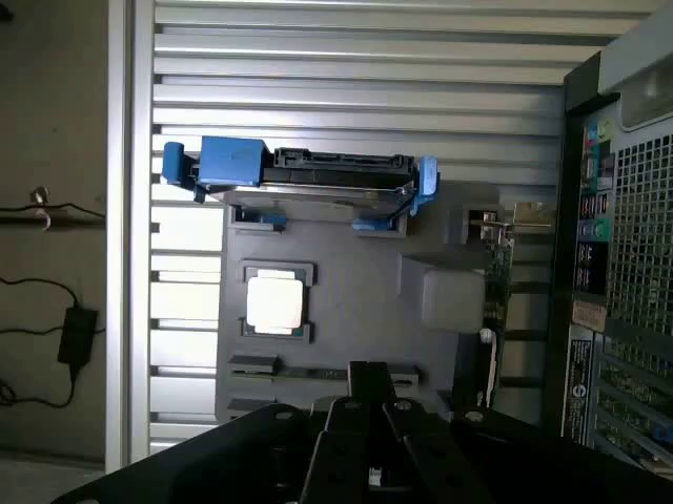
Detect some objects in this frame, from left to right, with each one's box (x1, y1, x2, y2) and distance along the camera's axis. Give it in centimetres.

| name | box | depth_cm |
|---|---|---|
| black power adapter | [58, 306, 98, 388] | 123.0 |
| gray plastic tray | [216, 184, 497, 421] | 33.0 |
| gray plastic block | [399, 256, 485, 333] | 19.0 |

